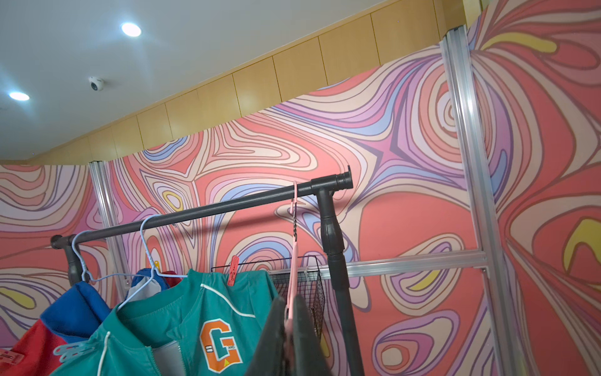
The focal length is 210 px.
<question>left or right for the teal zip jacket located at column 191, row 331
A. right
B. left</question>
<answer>B.</answer>
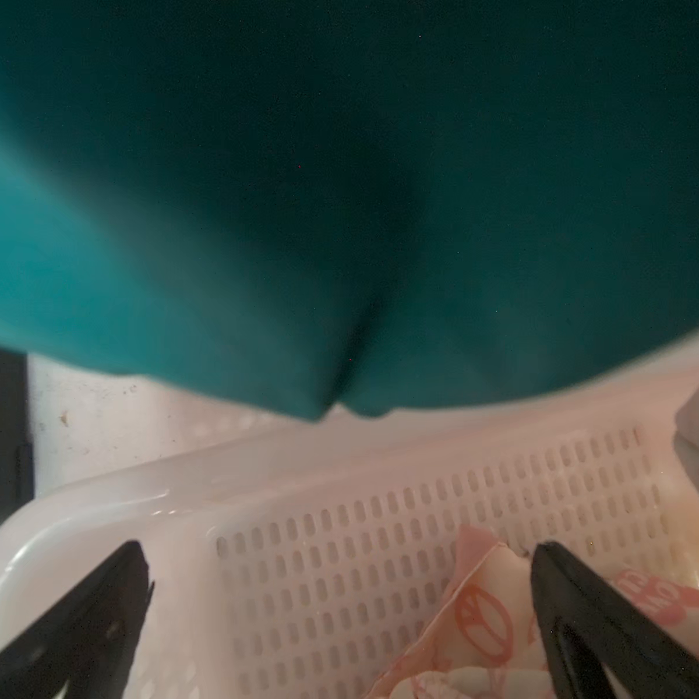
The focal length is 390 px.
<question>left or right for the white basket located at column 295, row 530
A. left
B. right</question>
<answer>A.</answer>
